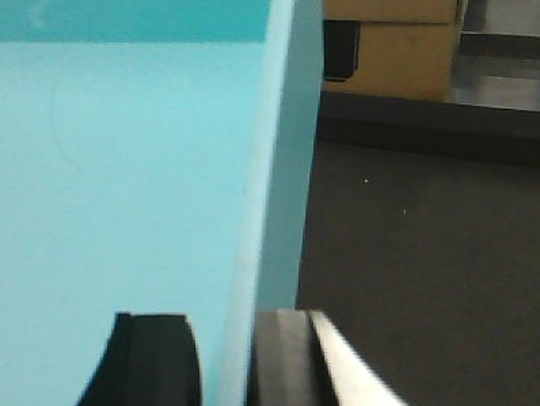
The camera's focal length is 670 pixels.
Distance from point (406,166) to point (139,150) (cm)?
71.5 centimetres.
Farther one, point (139,150) or point (406,166)?
Point (406,166).
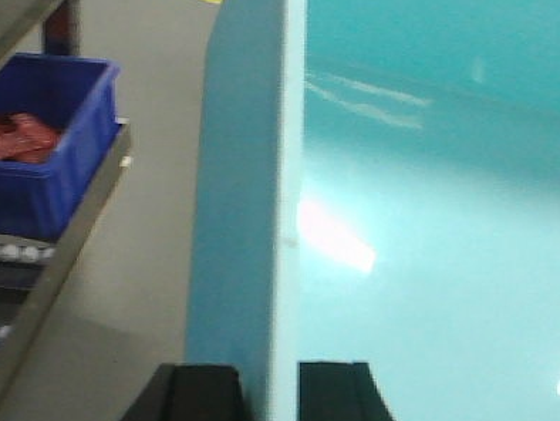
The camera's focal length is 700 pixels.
Distance from the blue bin located at (493,225) to point (466,349) (cm)?
4.5 centimetres.
Farther one, point (64,63) or the blue bin located at (493,225)?
Point (64,63).
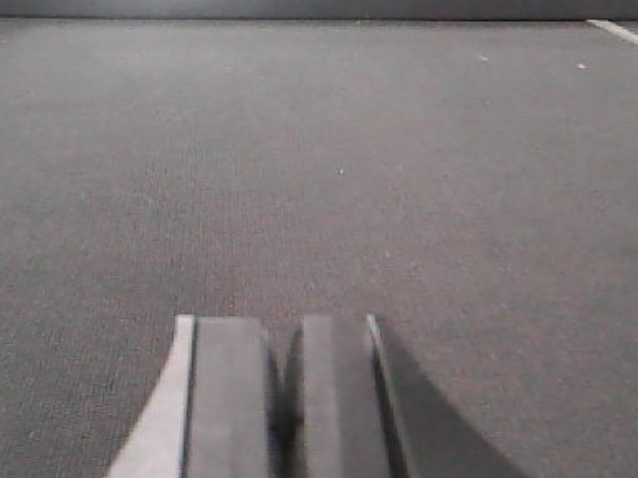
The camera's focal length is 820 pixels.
Distance from point (280,361) to point (316,329) (cm)?
29.0 centimetres.
Farther one, point (387,447) or point (632,93)?
Point (632,93).
